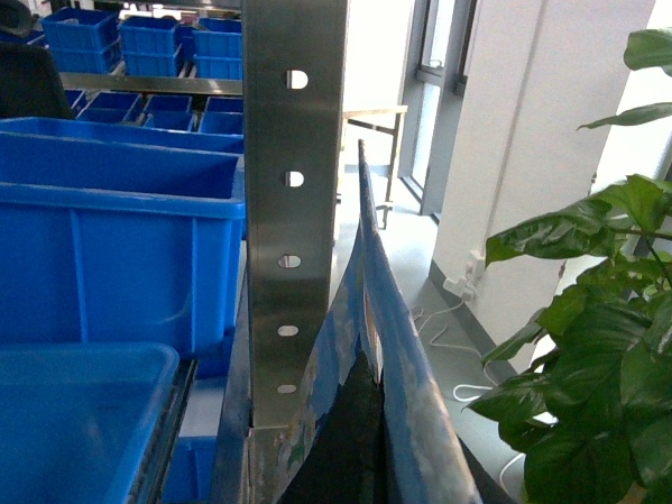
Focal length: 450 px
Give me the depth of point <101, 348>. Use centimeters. 41.0
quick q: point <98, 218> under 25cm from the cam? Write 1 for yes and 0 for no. 0
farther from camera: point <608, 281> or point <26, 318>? point <608, 281>
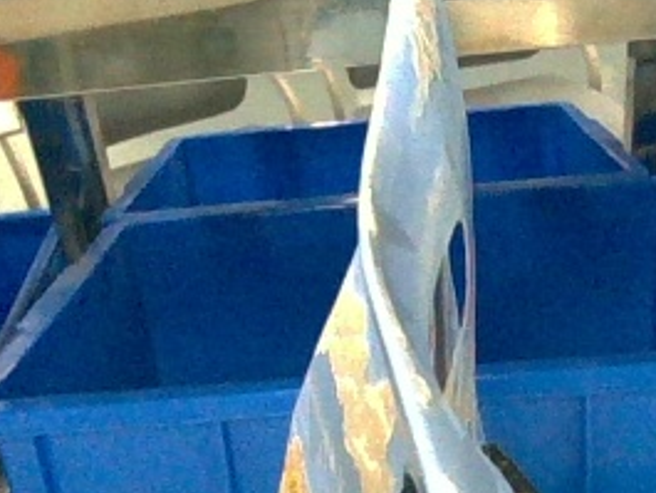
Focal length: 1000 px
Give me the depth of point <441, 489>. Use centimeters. 8.1
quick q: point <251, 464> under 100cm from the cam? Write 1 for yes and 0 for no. 1
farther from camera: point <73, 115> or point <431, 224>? point <73, 115>
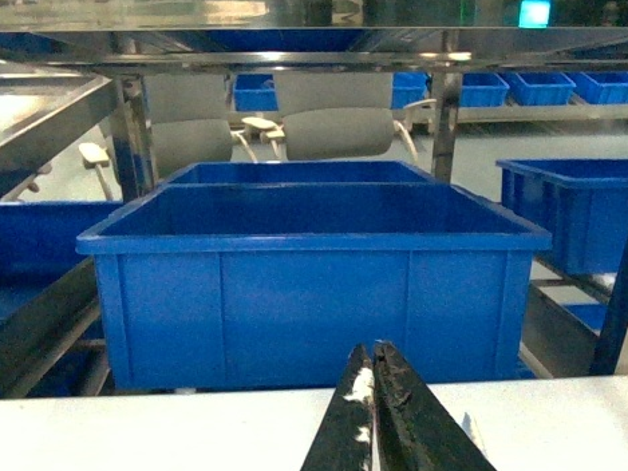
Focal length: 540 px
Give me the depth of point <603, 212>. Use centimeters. 88.4
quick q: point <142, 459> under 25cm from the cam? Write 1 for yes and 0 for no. 0
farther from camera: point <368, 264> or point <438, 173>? point <438, 173>
